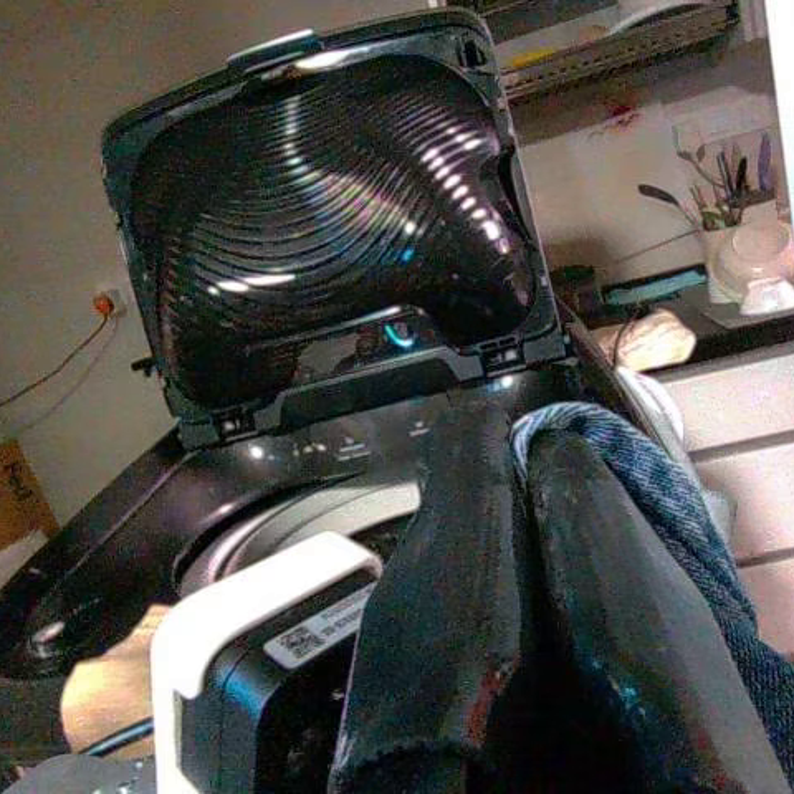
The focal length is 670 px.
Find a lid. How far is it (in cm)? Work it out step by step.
Position in the image: (333, 252)
Edge pixels: (130, 271), (520, 175)
Size in the image = sqrt((520 - 130)^2 + (271 - 175)^2) = 402 px
True size: about 47.3 cm
Distance from the camera = focal length * true size / size in the image = 670 * 47.3 / 402 = 78.8 cm
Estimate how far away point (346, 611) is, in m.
0.128
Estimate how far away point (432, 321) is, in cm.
75.2
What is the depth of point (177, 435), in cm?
81.0
